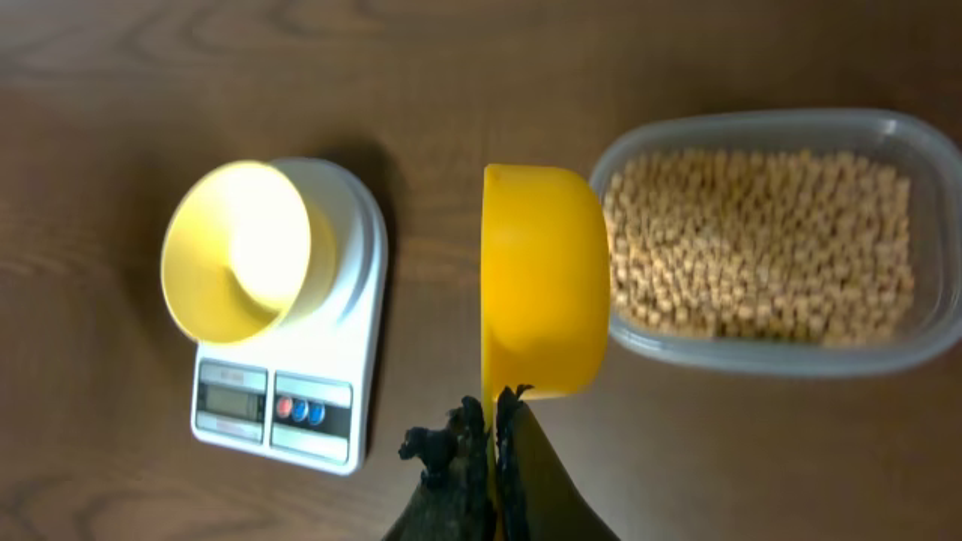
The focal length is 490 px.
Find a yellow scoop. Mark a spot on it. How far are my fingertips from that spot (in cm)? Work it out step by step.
Where the fingertips would meet: pixel (475, 447), depth ~ 9.5 cm
Yellow scoop: pixel (543, 218), depth ~ 11.3 cm
Forward = object depth - fingertip depth = 11.3 - 9.5 = 1.8 cm
Right of the fingertips ~ 1.6 cm
Down from the fingertips ~ -4.6 cm
Total distance = sqrt(forward**2 + right**2 + down**2) = sqrt(1.8**2 + 1.6**2 + (-4.6)**2) = 5.2 cm
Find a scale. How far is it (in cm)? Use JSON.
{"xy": [281, 383], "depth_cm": 35.2}
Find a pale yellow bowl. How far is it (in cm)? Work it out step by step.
Location: (248, 256)
Edge pixels: (207, 176), (275, 325)
Apparent size = sqrt((275 - 207)**2 + (325 - 176)**2) = 164 px
Actual size ~ 11.0 cm
Distance from the camera = focal length * actual size / apparent size = 490 * 11.0 / 164 = 32.9 cm
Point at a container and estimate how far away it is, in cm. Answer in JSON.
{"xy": [887, 136], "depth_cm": 21.8}
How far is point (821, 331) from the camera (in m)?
0.227
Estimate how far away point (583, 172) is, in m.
0.330
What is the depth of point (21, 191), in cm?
52.5
